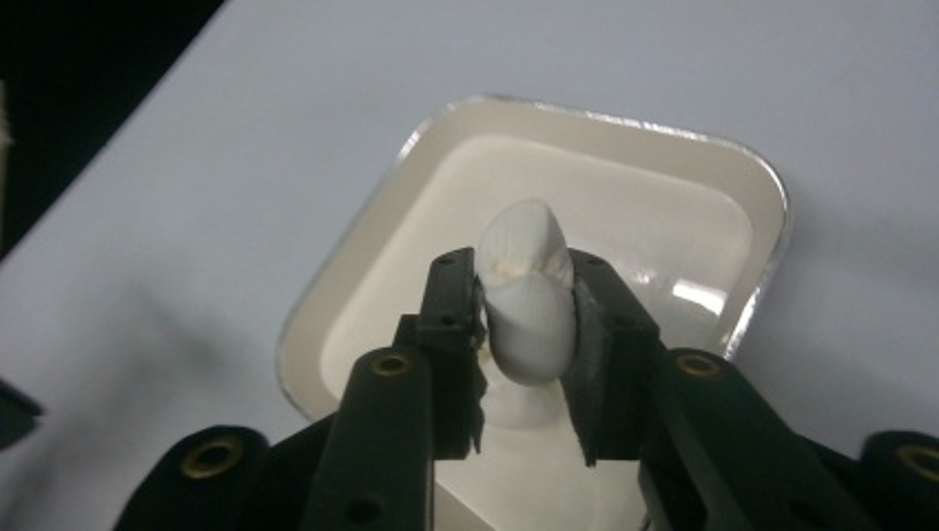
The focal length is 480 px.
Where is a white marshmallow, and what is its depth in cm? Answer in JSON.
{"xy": [530, 304], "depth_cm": 8.6}
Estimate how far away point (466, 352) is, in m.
0.076
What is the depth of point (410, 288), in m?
0.203
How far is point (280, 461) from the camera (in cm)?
5.9
